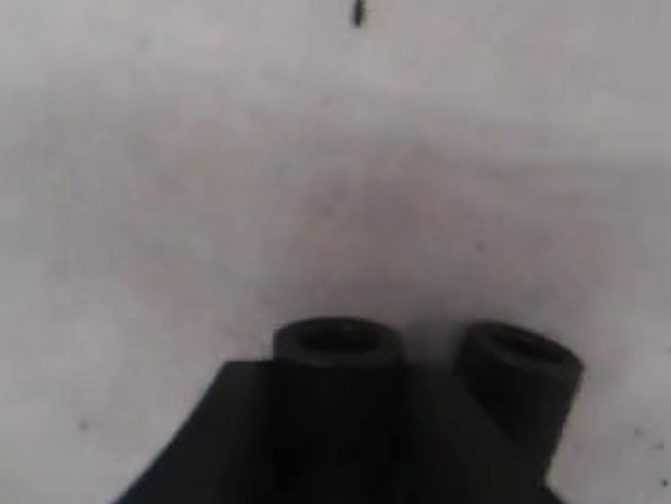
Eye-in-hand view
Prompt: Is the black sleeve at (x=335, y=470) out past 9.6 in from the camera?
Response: No.

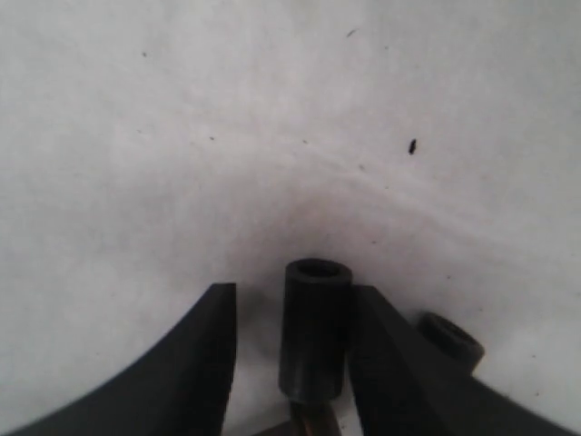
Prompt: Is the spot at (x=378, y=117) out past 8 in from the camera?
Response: No.

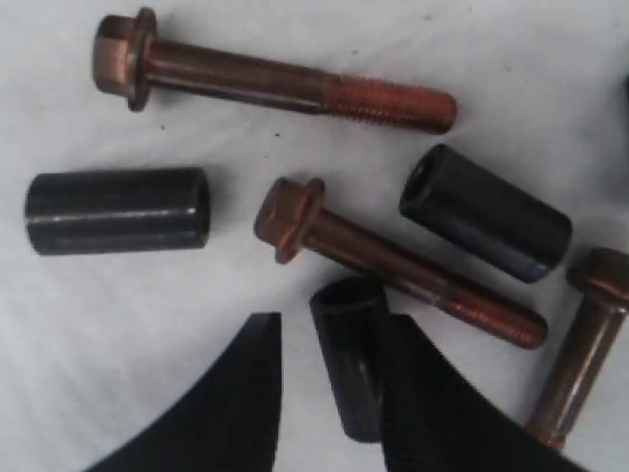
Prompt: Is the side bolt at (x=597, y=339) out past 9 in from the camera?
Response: No.

